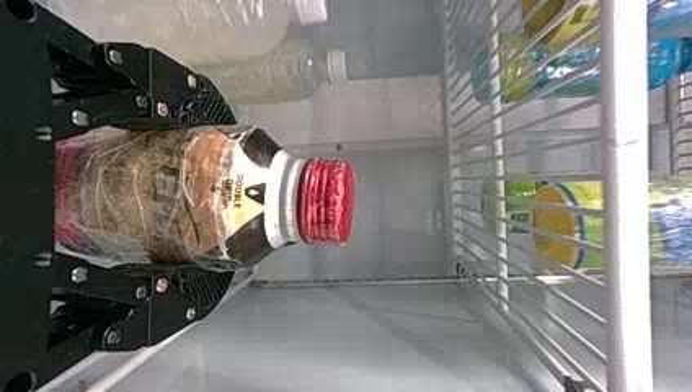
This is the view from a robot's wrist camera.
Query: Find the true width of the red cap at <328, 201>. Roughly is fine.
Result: about 2 cm
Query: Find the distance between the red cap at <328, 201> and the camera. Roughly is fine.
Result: about 15 cm
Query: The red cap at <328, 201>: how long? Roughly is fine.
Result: about 4 cm
